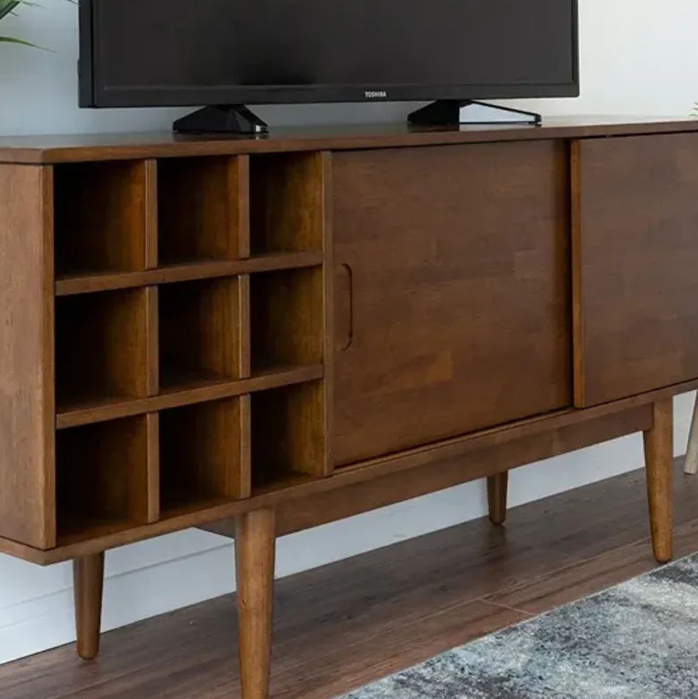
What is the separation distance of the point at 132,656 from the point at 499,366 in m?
0.70

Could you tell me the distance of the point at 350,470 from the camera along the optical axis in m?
2.05

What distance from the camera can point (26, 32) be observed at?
2.18 m

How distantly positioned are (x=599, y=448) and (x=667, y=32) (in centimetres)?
94

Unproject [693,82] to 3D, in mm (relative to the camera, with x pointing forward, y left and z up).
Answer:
(3498, -790, 612)

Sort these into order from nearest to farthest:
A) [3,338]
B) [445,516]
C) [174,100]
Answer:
[3,338]
[174,100]
[445,516]

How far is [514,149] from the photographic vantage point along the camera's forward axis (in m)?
2.25

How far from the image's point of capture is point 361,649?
7.48ft

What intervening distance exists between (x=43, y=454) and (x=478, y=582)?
43.9 inches

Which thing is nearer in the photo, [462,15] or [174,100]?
[174,100]

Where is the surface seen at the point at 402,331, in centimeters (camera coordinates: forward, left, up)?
(210, -7, 3)

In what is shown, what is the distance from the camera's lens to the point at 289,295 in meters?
2.02

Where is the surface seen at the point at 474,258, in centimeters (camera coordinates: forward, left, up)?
(220, -18, 13)

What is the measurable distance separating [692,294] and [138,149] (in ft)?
4.04

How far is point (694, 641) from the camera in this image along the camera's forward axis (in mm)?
2282

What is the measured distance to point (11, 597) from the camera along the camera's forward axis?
2.22 metres

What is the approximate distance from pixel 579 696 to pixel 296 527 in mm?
449

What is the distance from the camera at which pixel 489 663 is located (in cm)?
219

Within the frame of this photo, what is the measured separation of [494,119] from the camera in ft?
8.57

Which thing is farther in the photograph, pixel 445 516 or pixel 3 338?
pixel 445 516

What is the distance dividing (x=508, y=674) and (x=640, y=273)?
2.40 ft

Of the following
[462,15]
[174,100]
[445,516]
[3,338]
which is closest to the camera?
[3,338]
